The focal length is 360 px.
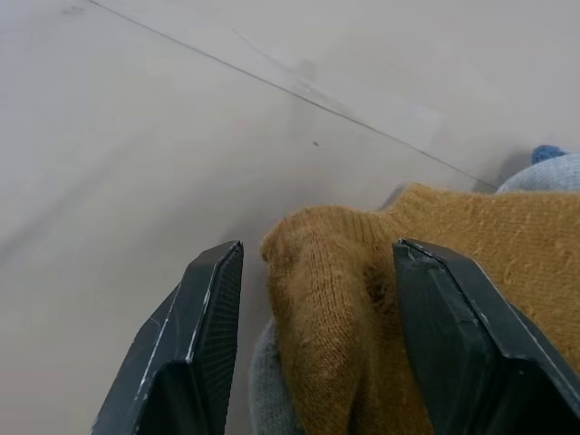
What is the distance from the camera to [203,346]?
6.2 cm

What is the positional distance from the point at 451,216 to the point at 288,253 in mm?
54

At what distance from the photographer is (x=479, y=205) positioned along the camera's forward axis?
0.109 meters

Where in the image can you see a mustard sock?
(503, 240)

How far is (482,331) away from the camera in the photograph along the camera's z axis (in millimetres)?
60

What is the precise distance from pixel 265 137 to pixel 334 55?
0.071 metres

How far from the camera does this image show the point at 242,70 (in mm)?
167

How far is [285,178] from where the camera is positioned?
134 millimetres

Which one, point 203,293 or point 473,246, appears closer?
point 203,293

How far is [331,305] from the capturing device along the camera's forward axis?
0.263ft

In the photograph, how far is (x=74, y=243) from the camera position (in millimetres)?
110

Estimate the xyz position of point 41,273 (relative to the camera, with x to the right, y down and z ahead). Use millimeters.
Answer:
(-72, 16, 104)

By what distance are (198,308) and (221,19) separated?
172mm

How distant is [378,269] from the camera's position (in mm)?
102

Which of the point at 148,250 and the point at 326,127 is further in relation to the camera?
the point at 326,127

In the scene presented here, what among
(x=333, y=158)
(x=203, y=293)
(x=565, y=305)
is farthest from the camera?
(x=333, y=158)

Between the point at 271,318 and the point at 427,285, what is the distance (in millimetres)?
42

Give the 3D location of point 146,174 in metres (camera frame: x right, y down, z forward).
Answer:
(-0.050, -0.015, 0.127)
